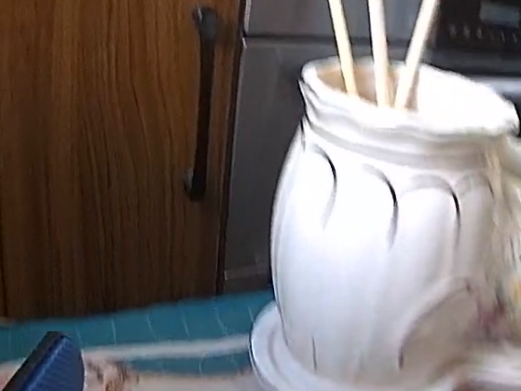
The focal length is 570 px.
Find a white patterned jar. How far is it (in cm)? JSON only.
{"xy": [386, 199], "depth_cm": 19.5}
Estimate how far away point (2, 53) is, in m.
0.342
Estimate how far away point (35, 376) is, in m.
0.090
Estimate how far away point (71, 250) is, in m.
0.423
